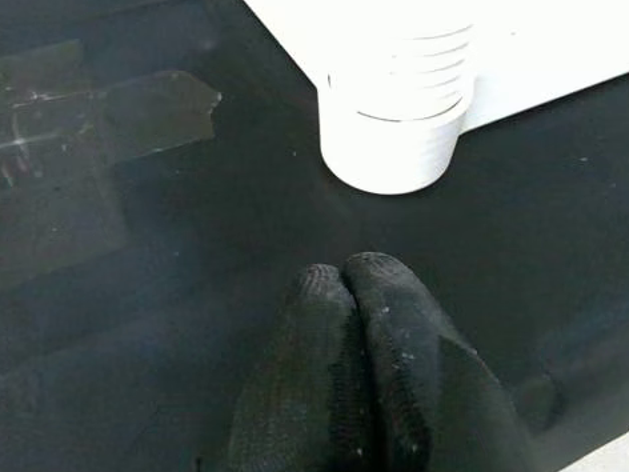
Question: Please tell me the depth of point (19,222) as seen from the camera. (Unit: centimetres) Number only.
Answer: 22.3

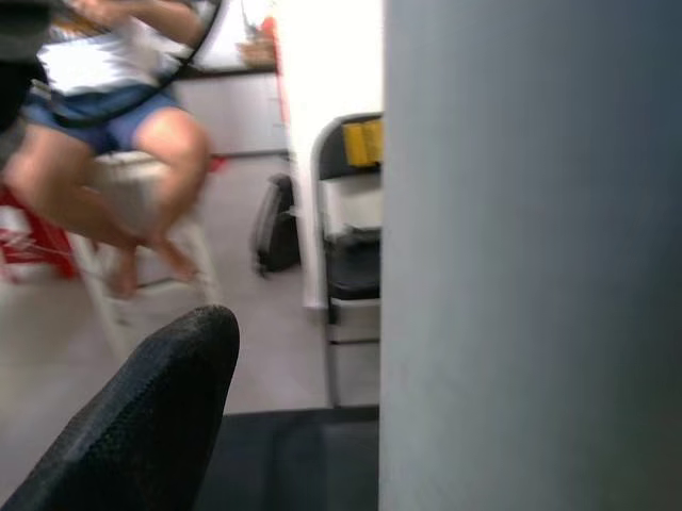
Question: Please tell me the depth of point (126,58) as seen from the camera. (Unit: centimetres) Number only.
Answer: 88.9

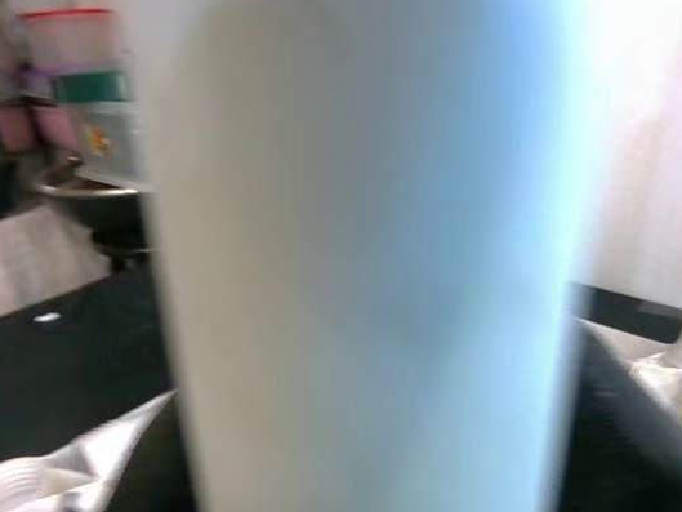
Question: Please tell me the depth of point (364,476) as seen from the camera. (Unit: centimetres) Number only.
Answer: 6.4

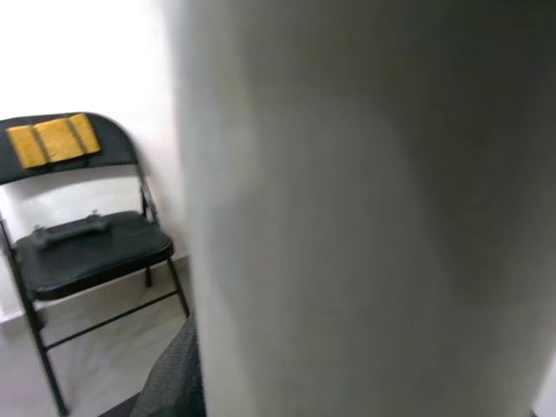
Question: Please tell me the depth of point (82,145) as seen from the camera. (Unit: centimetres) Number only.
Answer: 103.0

